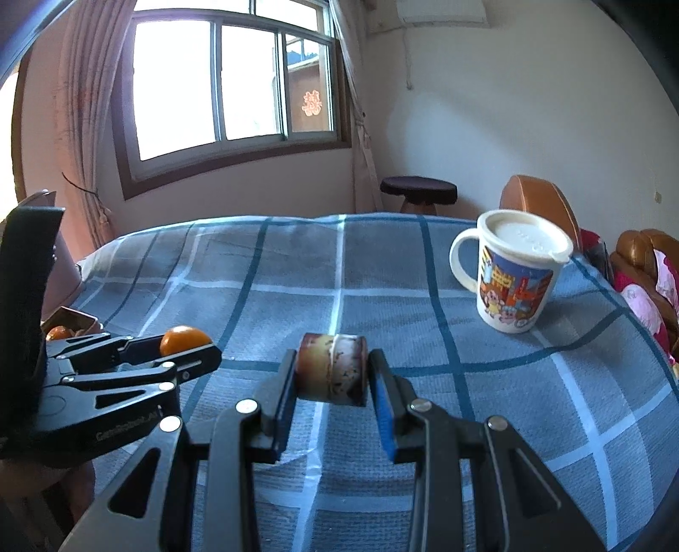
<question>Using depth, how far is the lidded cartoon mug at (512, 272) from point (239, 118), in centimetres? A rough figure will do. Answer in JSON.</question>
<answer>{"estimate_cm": 171}</answer>
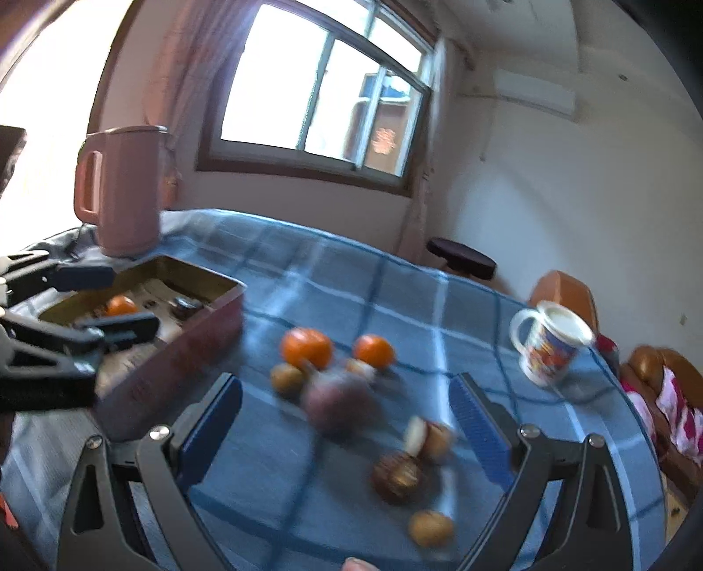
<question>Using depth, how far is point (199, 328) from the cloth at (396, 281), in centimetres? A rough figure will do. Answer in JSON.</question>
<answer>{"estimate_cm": 30}</answer>
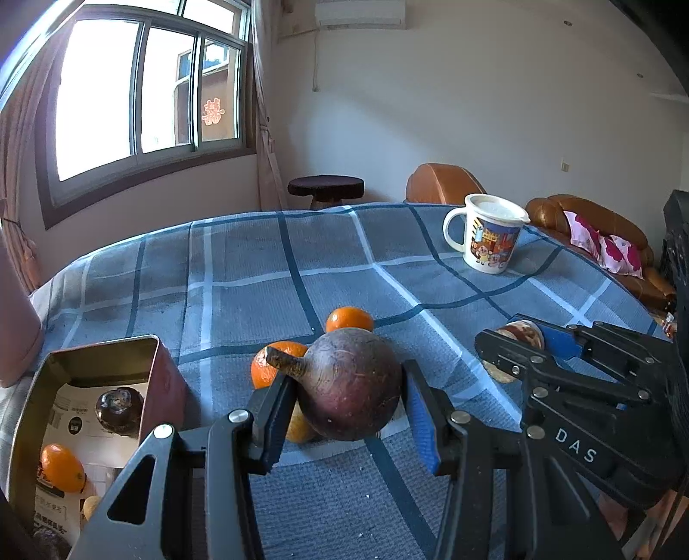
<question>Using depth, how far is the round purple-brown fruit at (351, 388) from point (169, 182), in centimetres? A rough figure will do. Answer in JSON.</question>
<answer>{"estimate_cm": 160}</answer>
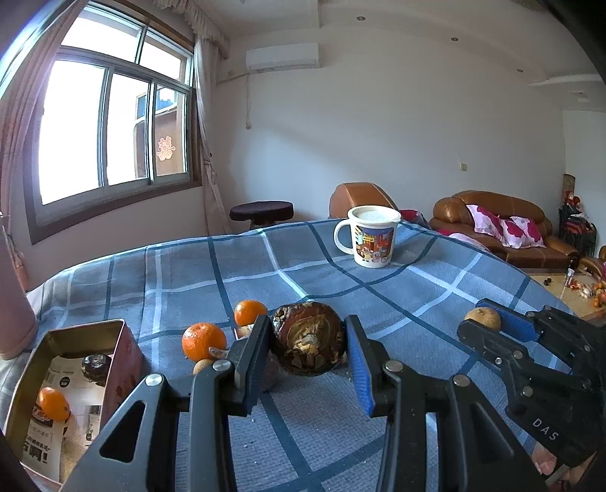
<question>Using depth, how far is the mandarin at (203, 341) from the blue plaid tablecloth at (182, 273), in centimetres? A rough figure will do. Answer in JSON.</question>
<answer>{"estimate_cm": 20}</answer>
